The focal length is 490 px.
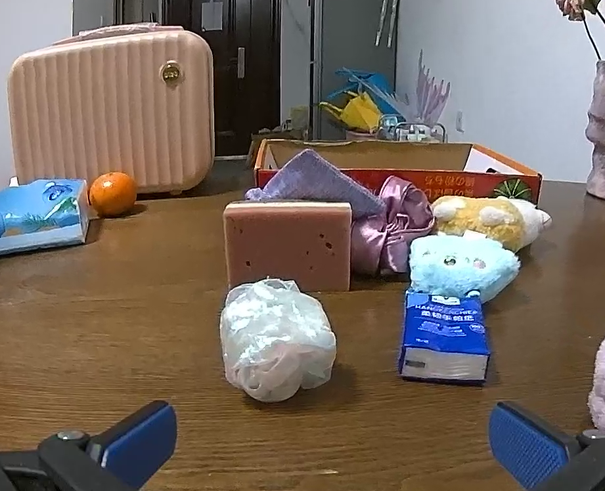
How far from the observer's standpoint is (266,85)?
4803 millimetres

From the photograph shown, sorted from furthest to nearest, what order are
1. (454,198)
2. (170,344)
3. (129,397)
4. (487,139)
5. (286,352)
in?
(487,139) > (454,198) > (170,344) > (129,397) > (286,352)

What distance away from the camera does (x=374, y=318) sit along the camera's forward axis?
36.2cm

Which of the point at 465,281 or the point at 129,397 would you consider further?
the point at 465,281

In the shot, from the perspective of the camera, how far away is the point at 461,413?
255 millimetres

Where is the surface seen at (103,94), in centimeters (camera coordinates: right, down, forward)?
(-27.8, -21.3, 62.6)

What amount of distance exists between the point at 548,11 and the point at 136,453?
158.3 cm

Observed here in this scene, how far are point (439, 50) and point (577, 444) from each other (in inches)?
98.24

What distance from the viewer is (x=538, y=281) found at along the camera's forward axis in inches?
16.48

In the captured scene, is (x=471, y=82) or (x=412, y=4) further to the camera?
(x=412, y=4)

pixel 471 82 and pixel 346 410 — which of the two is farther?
pixel 471 82

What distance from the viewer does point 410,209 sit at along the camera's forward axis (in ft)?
1.53

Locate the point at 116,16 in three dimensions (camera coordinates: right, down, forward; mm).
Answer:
(-1482, -1831, 3399)

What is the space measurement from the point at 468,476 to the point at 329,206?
0.762 ft

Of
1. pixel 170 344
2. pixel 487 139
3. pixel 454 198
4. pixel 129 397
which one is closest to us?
pixel 129 397

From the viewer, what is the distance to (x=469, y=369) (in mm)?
273

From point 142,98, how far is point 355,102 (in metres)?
2.35

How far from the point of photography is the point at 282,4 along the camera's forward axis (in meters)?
4.50

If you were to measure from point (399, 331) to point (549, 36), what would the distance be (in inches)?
53.01

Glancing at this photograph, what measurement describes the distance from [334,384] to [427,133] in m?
2.08

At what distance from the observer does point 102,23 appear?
2967mm

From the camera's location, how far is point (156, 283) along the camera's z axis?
0.42m

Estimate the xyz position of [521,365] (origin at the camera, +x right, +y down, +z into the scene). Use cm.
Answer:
(14.5, 7.9, 29.7)
